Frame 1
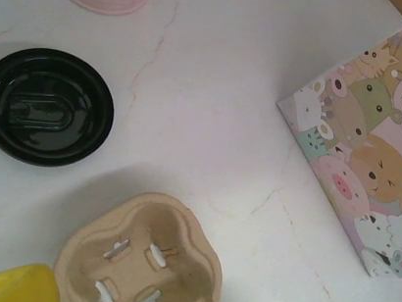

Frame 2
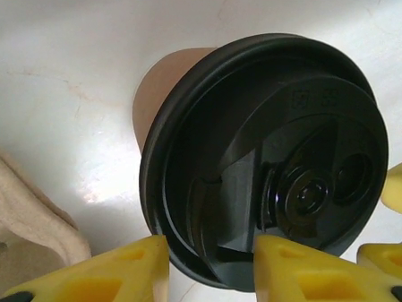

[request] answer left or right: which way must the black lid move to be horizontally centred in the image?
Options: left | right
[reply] left
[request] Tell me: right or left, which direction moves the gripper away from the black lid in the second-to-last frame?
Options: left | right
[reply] right
